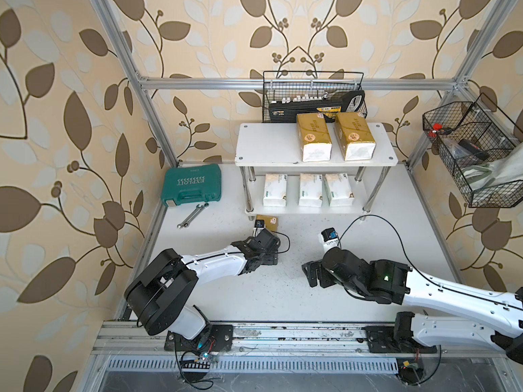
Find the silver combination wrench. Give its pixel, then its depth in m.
(184, 224), 1.011 m
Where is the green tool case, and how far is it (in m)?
(201, 183), 1.088 m
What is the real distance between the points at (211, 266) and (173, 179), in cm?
69.1
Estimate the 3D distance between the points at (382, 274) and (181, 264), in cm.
41.0
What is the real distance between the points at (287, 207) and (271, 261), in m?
0.246
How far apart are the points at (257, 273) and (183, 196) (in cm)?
47.0
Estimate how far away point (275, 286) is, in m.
0.863
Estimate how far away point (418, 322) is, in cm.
63.3
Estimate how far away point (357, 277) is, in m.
0.531
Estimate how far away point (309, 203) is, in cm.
97.0
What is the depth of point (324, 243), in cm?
67.0
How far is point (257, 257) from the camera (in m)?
0.669
